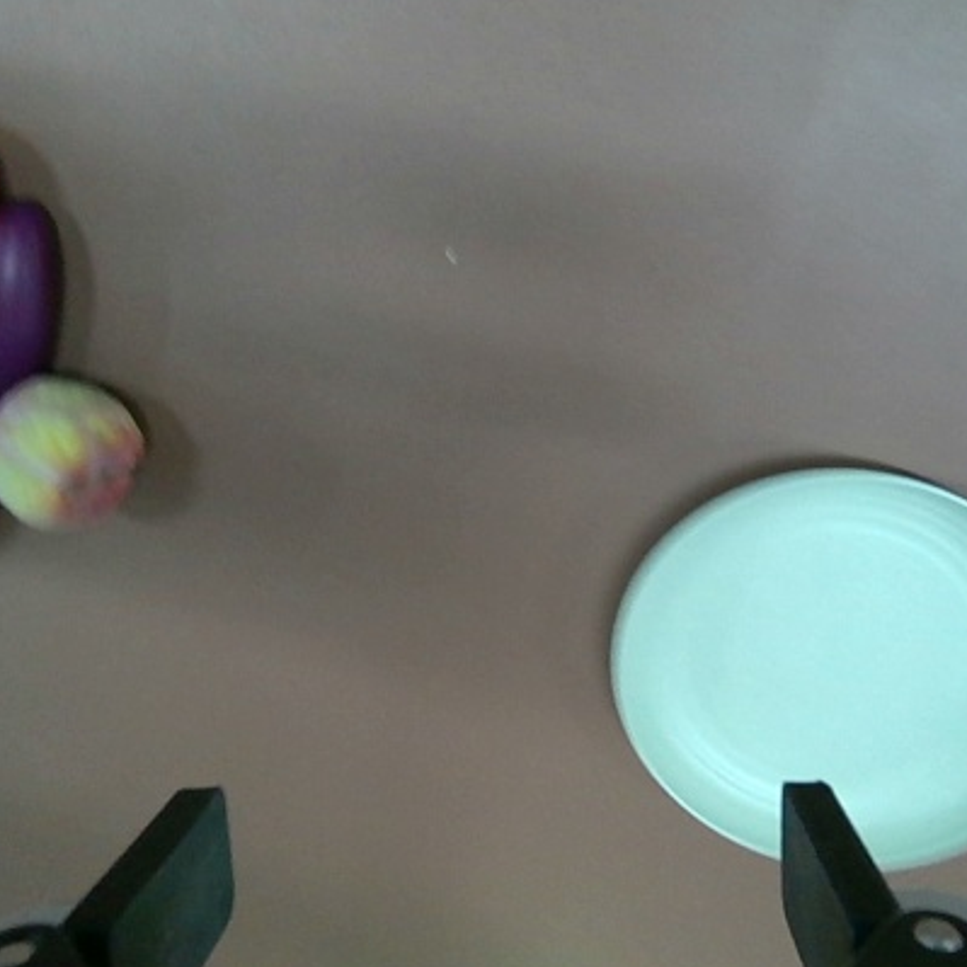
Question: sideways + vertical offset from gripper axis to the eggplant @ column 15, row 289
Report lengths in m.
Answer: left: 0.271 m, up: 0.111 m

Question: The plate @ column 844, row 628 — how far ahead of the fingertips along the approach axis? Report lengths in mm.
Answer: about 304 mm

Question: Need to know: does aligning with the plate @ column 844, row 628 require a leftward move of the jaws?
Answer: no

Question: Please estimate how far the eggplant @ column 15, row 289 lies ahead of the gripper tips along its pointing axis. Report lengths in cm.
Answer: about 33.4 cm

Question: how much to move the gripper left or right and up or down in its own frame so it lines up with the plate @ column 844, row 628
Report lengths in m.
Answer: right: 0.153 m, down: 0.061 m

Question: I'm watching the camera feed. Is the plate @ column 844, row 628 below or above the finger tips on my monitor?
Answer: above

